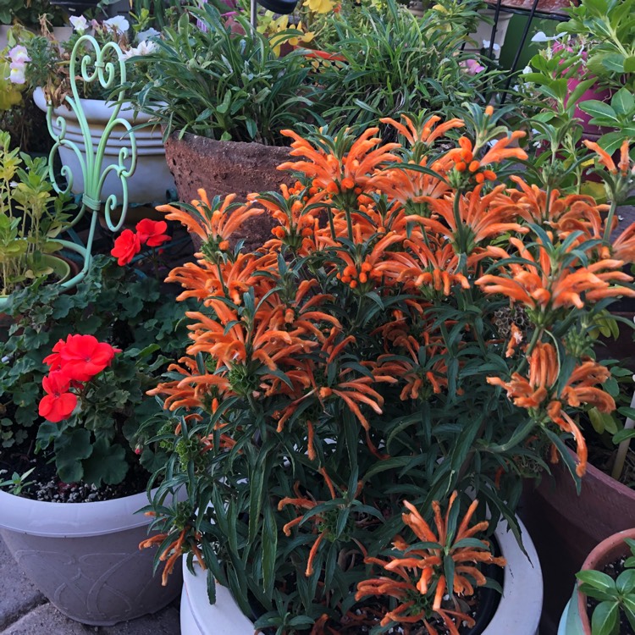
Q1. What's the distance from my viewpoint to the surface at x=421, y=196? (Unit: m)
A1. 0.892m

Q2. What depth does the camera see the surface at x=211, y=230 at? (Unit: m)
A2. 0.920m

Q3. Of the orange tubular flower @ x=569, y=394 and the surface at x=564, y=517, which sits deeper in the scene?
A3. The surface at x=564, y=517

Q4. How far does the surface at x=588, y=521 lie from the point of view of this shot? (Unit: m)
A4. 1.104m

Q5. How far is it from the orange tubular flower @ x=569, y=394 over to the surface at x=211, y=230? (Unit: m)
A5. 0.378m

